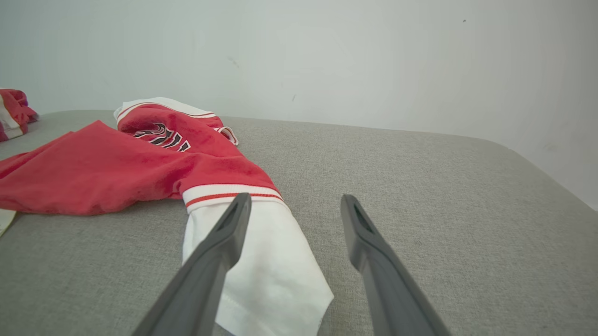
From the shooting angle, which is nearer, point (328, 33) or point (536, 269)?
point (536, 269)

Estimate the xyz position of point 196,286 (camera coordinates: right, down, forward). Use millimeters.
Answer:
(-28, 33, 63)

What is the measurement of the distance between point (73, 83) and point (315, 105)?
760mm

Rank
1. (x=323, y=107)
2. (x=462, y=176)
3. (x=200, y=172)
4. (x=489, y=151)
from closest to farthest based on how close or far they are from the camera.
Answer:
(x=200, y=172) < (x=462, y=176) < (x=489, y=151) < (x=323, y=107)

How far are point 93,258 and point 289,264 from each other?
0.162 meters

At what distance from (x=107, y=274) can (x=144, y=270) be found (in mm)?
28

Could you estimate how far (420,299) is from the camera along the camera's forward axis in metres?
0.060

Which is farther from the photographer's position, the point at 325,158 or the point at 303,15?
the point at 303,15

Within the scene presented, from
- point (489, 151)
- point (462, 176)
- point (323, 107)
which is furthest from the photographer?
point (323, 107)

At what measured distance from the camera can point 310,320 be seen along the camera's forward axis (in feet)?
0.444

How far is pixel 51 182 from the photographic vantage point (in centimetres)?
21.5

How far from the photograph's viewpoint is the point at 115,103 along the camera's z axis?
27.65 inches

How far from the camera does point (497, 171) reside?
1.054 ft

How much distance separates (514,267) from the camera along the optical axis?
0.612 feet

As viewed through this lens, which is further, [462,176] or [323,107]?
[323,107]

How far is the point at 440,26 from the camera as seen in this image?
51.1cm

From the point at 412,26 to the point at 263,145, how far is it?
46.8 cm

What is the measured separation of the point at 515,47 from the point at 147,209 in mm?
788

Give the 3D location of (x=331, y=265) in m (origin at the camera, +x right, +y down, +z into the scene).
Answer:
(0.026, 0.078, 0.181)

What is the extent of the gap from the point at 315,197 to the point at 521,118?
0.701m

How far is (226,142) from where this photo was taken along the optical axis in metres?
0.238

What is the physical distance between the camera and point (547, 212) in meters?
0.250

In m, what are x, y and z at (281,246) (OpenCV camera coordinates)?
(-0.011, 0.053, 0.155)
